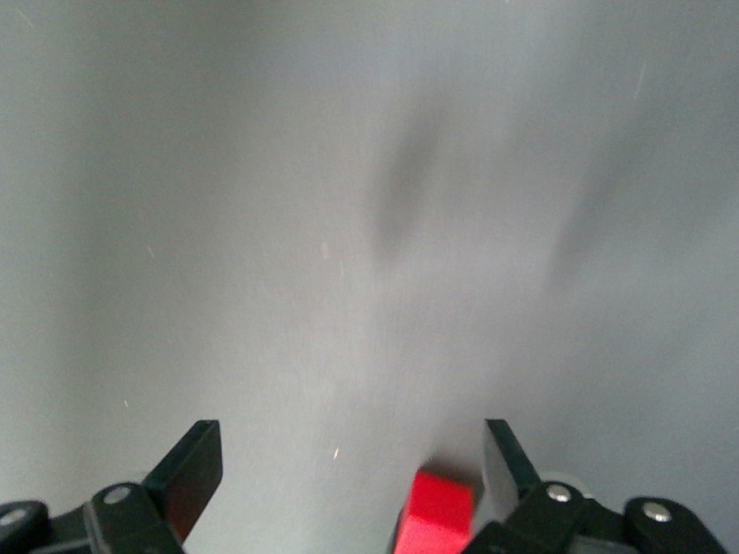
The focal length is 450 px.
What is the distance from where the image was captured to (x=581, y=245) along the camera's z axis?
215mm

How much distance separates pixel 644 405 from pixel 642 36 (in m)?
0.177

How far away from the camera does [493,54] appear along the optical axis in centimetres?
20.0

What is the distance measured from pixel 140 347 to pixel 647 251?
0.965 feet

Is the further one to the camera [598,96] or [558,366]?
[558,366]

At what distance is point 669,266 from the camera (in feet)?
0.689

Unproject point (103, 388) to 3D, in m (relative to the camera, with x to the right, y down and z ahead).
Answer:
(-0.182, 0.074, 0.300)

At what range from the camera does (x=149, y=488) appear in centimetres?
11.3

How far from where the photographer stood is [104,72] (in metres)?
0.238

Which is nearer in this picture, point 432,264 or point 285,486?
point 432,264

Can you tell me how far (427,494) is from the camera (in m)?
0.253

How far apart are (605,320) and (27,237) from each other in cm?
34.2

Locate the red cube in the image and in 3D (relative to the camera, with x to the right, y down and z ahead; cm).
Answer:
(439, 513), at (3.6, 12.8, 24.2)

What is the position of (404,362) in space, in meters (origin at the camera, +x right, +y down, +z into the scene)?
(0.018, 0.047, 0.251)

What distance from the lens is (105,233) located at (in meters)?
0.266

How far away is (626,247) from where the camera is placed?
212 mm

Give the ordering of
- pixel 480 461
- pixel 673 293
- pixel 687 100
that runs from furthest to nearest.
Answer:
1. pixel 480 461
2. pixel 673 293
3. pixel 687 100

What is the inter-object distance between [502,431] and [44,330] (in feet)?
0.999
